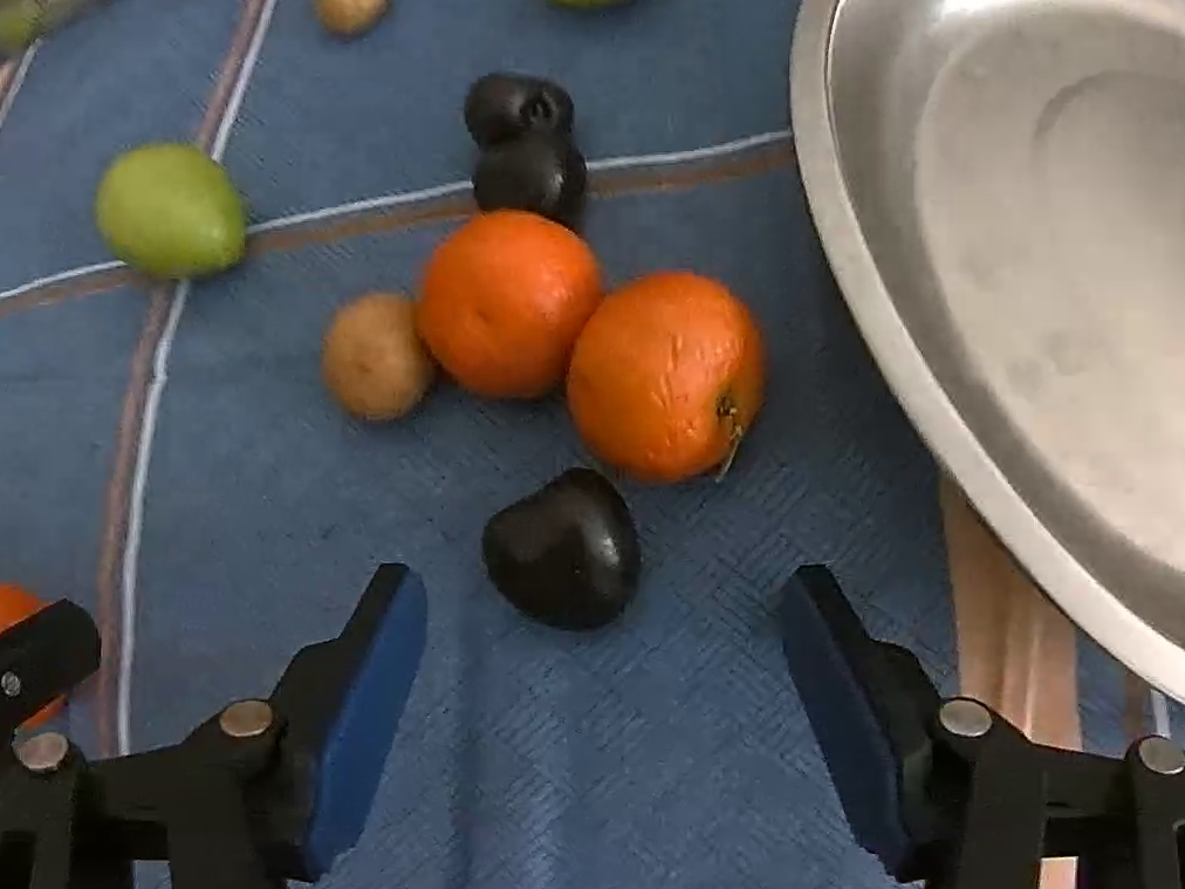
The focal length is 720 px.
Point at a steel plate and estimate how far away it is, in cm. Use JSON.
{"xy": [848, 244], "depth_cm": 11.0}
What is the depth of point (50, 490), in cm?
16.5
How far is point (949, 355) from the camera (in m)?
0.12
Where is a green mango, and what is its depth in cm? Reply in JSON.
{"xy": [169, 209], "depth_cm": 15.5}
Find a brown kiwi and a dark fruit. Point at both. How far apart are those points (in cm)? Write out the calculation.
Brown kiwi: at (375, 357), depth: about 13.6 cm
Dark fruit: at (562, 548), depth: about 11.7 cm
Difference across the image: about 5.0 cm
Depth difference = 13.6 - 11.7 = 1.9 cm
Distance = sqrt(difference across the image^2 + depth difference^2) = sqrt(5.0^2 + 1.9^2) = 5.3 cm
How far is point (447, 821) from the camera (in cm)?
11.8
